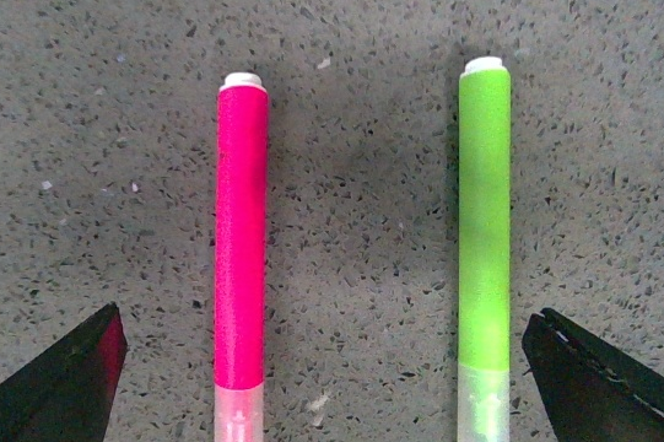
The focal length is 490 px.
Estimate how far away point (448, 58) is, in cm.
16.7
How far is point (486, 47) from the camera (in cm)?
16.7
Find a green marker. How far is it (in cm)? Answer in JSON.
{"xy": [484, 286], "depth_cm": 14.8}
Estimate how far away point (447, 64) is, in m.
0.167
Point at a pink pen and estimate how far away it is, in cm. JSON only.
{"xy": [243, 101], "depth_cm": 15.2}
